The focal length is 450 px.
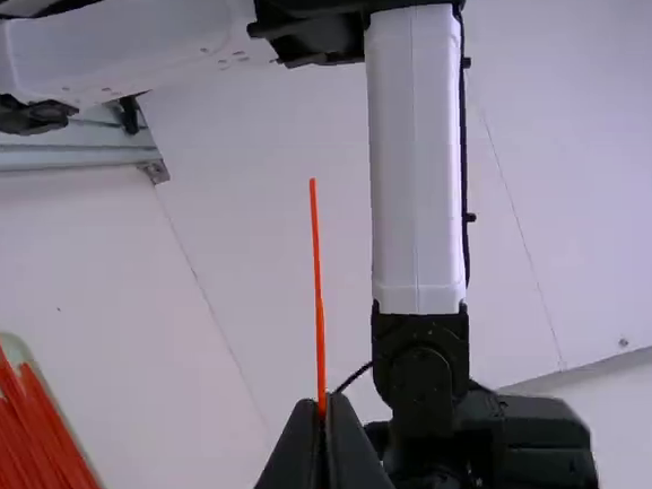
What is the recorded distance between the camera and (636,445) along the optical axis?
2.409 ft

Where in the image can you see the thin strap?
(318, 288)

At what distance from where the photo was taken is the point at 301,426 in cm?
7.6

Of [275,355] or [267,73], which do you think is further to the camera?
[275,355]

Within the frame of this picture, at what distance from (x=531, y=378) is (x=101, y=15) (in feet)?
2.890

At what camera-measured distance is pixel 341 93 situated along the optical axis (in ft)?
2.521

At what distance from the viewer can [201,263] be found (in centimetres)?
85.5

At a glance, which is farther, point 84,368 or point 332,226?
point 332,226

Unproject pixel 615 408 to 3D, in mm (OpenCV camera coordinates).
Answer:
(512, 290, 775)

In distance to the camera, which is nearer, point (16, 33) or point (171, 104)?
point (16, 33)

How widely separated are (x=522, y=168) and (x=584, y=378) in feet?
1.387

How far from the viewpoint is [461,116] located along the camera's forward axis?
0.851 feet

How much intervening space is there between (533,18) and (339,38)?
0.583m

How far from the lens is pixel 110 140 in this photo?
0.680m

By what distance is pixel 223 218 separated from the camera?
0.833 m

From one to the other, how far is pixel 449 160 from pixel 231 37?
157mm

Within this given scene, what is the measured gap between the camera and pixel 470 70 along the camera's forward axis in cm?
74.3

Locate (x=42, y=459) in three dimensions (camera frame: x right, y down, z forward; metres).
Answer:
(-0.278, 0.211, 0.420)
